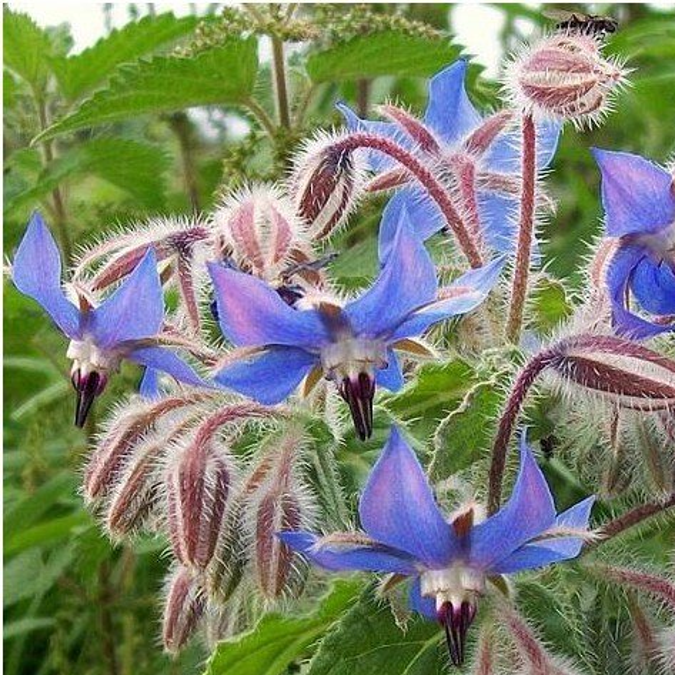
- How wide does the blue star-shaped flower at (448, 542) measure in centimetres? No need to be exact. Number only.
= 3
